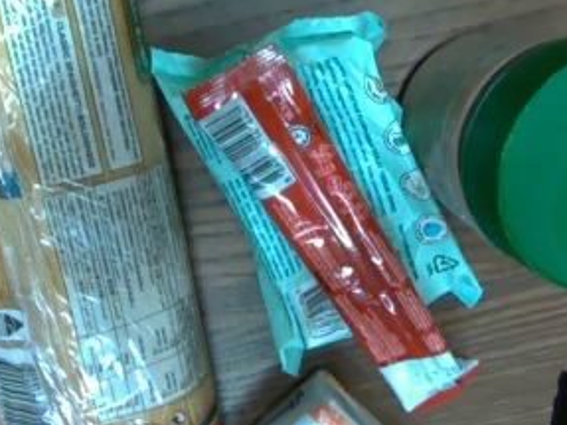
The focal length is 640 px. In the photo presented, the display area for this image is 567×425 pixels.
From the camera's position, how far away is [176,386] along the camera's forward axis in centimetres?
22.4

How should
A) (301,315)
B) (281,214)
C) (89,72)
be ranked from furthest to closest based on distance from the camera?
(301,315), (281,214), (89,72)

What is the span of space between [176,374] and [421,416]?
113 millimetres

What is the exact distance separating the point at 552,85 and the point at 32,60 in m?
0.141

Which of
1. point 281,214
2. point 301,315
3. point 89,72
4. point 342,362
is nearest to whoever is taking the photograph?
point 89,72

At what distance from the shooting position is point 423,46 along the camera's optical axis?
0.232 metres

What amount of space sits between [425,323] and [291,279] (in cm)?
4.8

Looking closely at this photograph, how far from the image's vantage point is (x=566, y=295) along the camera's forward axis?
0.889 feet

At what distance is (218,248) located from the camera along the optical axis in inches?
9.64

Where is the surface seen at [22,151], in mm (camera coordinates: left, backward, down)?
(78, -187, -18)

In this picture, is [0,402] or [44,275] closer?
[44,275]

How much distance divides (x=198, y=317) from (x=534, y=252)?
0.395 ft

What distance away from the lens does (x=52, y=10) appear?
178 mm

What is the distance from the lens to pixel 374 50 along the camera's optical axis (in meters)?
0.201

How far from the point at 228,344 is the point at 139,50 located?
4.77 inches

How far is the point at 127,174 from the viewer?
200 millimetres

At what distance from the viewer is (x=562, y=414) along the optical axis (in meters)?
0.099

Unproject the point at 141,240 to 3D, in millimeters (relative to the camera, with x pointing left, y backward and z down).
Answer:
(46, -207, 9)

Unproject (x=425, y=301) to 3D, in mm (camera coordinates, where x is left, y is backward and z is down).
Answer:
(-52, -242, 32)

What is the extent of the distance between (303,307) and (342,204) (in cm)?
4.7

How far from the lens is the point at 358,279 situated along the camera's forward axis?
0.722ft

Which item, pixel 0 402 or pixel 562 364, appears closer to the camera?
pixel 0 402

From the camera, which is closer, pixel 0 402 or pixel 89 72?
pixel 89 72
